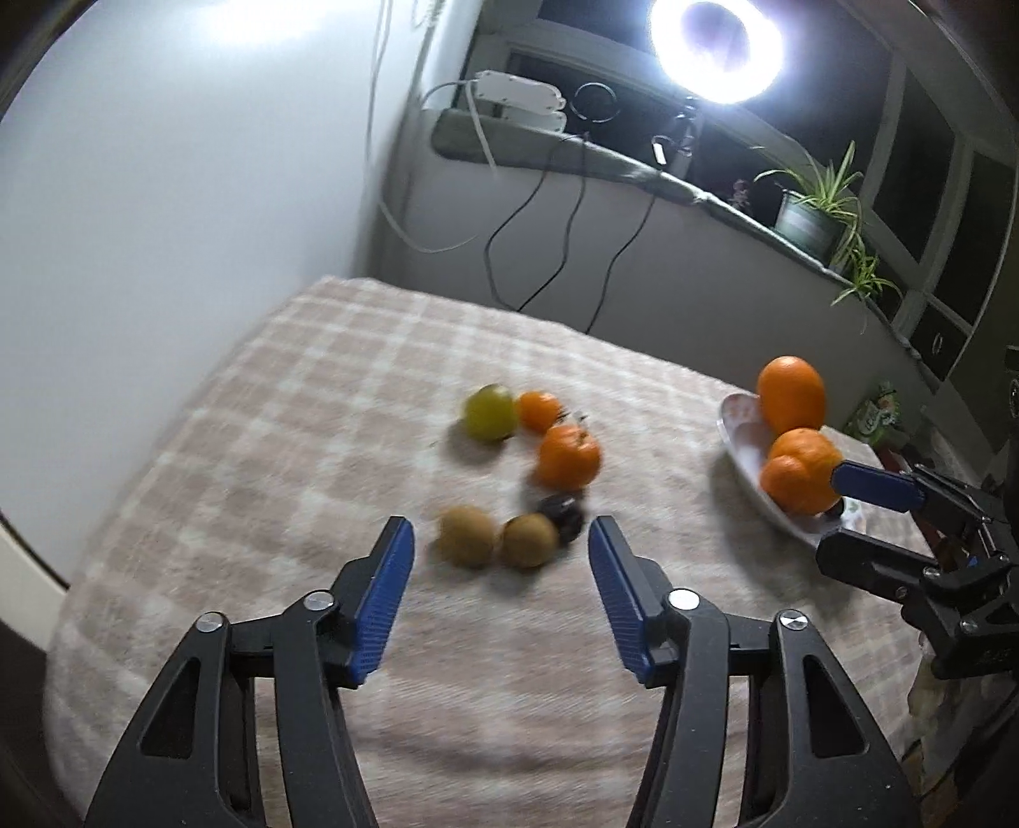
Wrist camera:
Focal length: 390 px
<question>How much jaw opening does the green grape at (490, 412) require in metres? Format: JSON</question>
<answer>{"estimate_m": 0.030}</answer>
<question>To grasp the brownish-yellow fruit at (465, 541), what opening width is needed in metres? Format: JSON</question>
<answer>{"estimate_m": 0.025}</answer>
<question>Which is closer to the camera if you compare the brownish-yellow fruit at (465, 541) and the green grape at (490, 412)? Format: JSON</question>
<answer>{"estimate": "brownish-yellow fruit"}</answer>
